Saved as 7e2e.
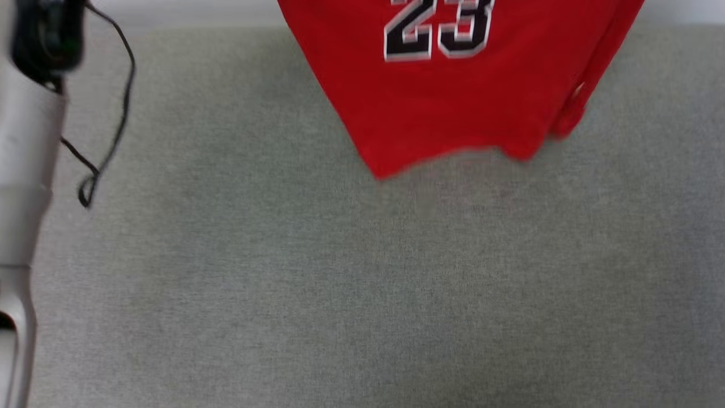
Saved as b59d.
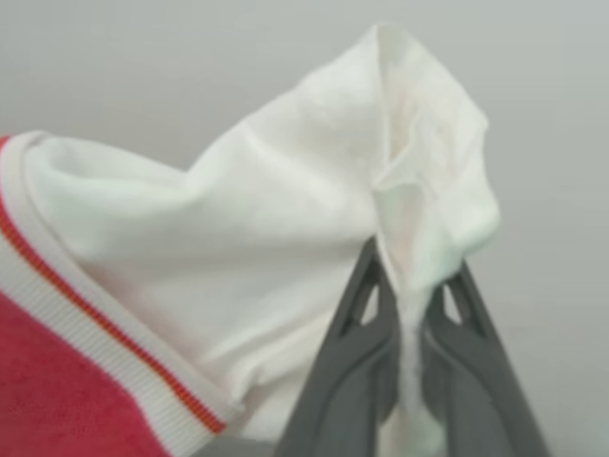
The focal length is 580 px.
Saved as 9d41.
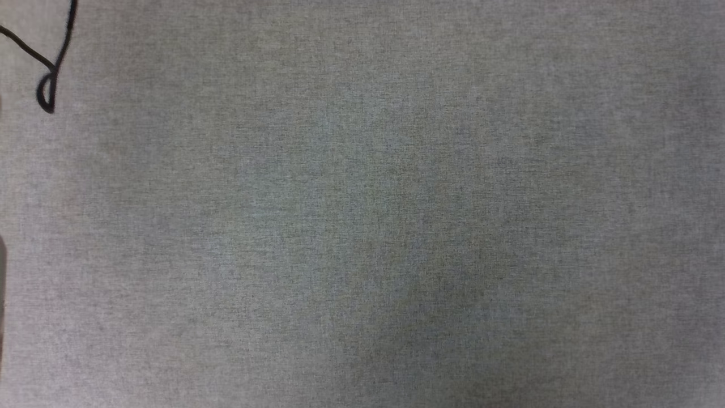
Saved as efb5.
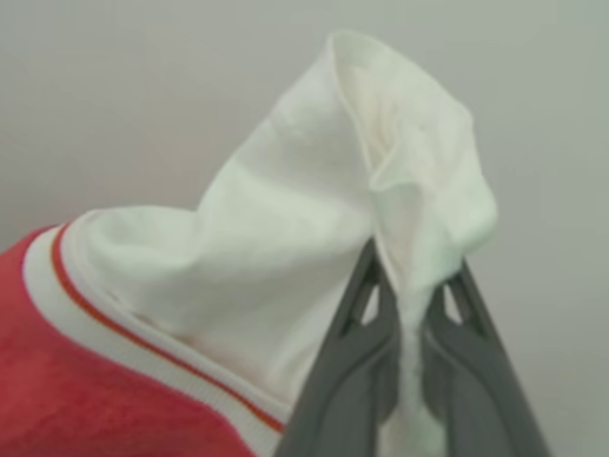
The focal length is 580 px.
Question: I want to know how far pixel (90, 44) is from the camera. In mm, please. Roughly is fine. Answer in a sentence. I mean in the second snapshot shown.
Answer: The camera sees pixel (90, 44) at a depth of 412mm.

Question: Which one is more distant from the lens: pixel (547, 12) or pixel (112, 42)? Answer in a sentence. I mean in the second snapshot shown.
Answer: Between pixel (547, 12) and pixel (112, 42), the object deeper in the scene is pixel (112, 42).

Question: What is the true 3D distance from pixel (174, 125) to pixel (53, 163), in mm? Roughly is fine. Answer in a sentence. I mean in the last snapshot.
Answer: The direct distance between pixel (174, 125) and pixel (53, 163) works out to 79mm.

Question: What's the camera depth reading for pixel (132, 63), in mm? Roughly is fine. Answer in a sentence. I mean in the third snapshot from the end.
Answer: The image puts pixel (132, 63) at a depth of 414mm.

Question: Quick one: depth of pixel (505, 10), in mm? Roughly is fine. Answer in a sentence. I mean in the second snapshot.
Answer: Looking through the camera, pixel (505, 10) is about 353mm away.

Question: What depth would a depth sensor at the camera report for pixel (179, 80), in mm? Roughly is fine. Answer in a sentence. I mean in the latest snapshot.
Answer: The scene depth at pixel (179, 80) is 286mm.

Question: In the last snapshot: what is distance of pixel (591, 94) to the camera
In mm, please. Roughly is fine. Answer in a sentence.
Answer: Pixel (591, 94) has a depth from the camera of 235mm.

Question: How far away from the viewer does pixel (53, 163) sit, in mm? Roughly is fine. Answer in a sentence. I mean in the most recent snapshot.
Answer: The scene depth at pixel (53, 163) is 334mm.

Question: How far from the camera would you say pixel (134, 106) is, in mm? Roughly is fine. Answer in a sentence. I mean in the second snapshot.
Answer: Looking through the camera, pixel (134, 106) is about 432mm away.

